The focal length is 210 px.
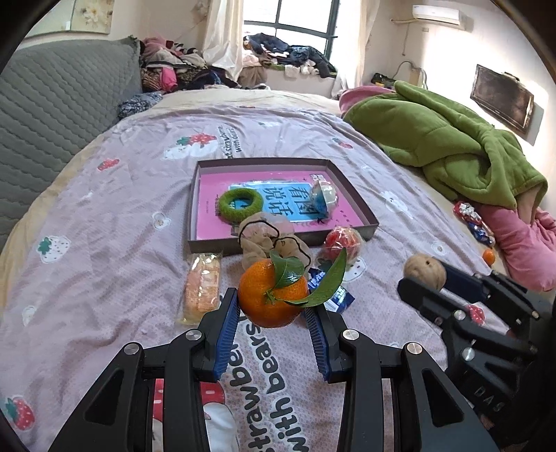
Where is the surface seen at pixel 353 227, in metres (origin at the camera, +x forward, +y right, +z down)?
(0.316, 0.123, -0.017)

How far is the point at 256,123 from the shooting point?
2.168ft

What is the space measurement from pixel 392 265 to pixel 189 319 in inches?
11.74

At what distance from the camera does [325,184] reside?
0.355 meters

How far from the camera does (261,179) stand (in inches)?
16.83

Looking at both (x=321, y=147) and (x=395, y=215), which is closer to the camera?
(x=395, y=215)

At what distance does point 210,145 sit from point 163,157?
5.13 inches

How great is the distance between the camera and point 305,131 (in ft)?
2.131

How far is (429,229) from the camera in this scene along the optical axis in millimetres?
376

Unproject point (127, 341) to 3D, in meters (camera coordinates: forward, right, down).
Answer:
(0.176, -0.162, 0.114)

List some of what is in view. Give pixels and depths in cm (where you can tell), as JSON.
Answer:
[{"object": "bed", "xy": [104, 216], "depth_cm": 30.0}, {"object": "green ring", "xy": [240, 205]}, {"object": "tray", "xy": [361, 216], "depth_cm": 37.2}, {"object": "blue wrapper", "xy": [335, 296]}, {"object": "beige scrunchie", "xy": [268, 240], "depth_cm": 25.5}, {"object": "red wrapped ball", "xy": [342, 242]}]

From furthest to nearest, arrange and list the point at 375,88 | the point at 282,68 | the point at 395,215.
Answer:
the point at 282,68
the point at 375,88
the point at 395,215

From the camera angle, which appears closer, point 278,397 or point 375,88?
point 278,397

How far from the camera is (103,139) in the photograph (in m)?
0.544

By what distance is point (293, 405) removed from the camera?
159mm

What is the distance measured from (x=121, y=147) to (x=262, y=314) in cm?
68.4

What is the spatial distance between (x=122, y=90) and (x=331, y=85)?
8.598 feet

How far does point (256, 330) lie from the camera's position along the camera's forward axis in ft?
0.734
